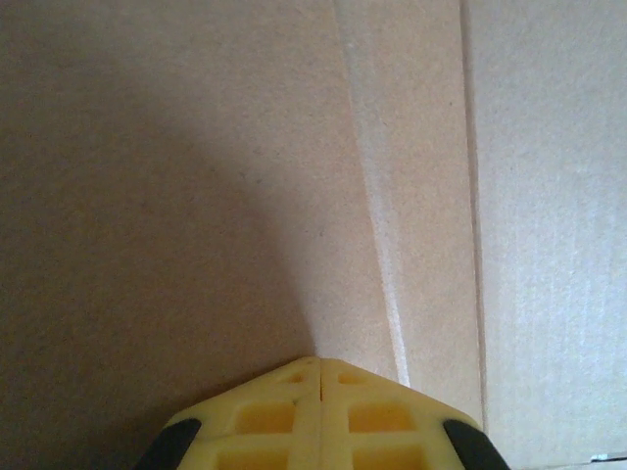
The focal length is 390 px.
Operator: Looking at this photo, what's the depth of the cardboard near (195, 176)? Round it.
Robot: ~7 centimetres
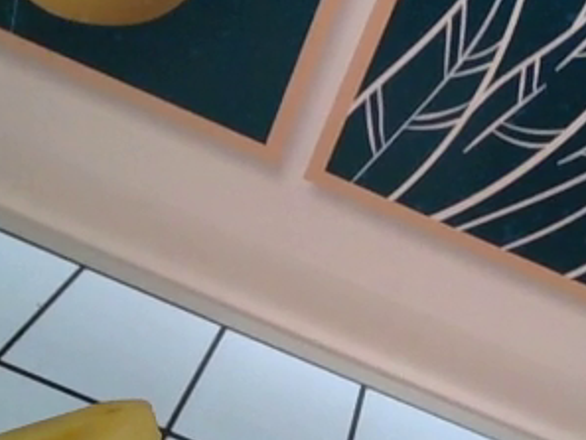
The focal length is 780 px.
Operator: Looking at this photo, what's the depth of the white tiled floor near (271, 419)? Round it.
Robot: ~48 centimetres
